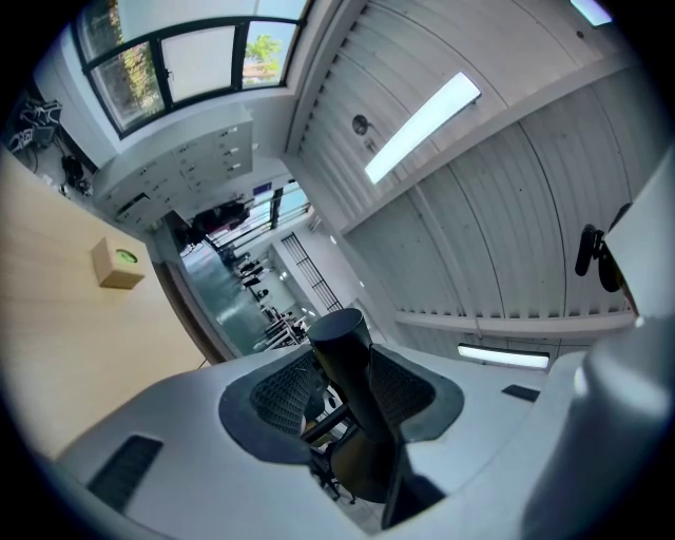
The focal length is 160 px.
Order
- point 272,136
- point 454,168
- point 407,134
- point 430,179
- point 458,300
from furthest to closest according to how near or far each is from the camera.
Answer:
point 272,136, point 458,300, point 430,179, point 454,168, point 407,134

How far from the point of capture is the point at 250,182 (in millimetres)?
2707

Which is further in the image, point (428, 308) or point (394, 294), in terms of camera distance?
point (394, 294)

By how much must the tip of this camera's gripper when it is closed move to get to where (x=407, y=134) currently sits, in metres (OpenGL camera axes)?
(0.515, 1.065, -0.834)

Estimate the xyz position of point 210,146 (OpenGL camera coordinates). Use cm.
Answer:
(-130.6, 124.1, -111.7)

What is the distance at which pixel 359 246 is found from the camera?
9.283 ft

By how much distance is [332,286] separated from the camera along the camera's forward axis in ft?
17.902

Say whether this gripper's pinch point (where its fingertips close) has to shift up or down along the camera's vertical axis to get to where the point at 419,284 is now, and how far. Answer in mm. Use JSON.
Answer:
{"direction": "down", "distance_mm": 195}

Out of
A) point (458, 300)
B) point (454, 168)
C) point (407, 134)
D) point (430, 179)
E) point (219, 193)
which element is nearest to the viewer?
point (407, 134)

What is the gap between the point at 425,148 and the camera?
3.827 feet

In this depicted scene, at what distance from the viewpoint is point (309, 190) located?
2.618 m

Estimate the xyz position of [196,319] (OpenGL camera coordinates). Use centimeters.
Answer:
(-176.0, -64.2, -153.9)

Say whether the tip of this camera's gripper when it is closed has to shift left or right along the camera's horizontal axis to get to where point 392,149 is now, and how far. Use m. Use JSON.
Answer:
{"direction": "right", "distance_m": 0.442}

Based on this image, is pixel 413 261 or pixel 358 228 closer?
pixel 413 261

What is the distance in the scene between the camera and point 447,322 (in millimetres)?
1930

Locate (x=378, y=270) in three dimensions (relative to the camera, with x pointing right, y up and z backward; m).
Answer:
(0.705, -0.054, -2.794)

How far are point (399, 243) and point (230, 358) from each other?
279.2 centimetres

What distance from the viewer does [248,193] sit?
9.689 feet

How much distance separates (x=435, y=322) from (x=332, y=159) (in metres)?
2.872

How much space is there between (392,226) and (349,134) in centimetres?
131.6

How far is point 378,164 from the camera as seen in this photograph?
4.251 ft

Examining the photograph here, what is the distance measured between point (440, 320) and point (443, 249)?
1.126 metres

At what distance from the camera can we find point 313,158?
2.394 m

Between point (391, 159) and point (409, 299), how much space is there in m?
2.132

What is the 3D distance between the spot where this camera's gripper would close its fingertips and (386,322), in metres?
3.231

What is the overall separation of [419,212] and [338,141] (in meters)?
1.451

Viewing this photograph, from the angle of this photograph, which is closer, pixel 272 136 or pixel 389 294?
pixel 272 136
